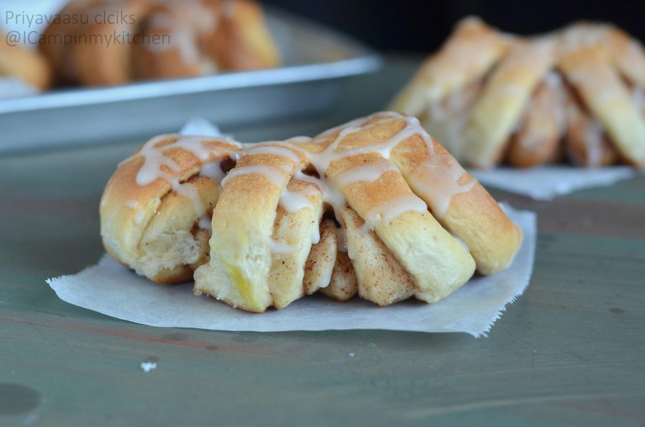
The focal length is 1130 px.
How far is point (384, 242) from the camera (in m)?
0.32
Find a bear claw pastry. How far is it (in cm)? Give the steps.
Location: (307, 215)
Edge pixels: (101, 212), (519, 232)
Size in the image = √((519 - 101)² + (232 - 212)²) = 418 px
True size ≈ 12.1 cm
Depth = focal length · true size / size in the image = 1130 · 12.1 / 418 = 32.7 cm
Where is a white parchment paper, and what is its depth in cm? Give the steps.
Location: (306, 311)
Edge pixels: (62, 299), (527, 284)
Size in the image = √((527 - 62)² + (299 - 284)²) = 465 px
True size ≈ 13.3 cm
Depth = focal length · true size / size in the image = 1130 · 13.3 / 465 = 32.3 cm
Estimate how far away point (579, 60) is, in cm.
47.1
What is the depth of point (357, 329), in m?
0.31
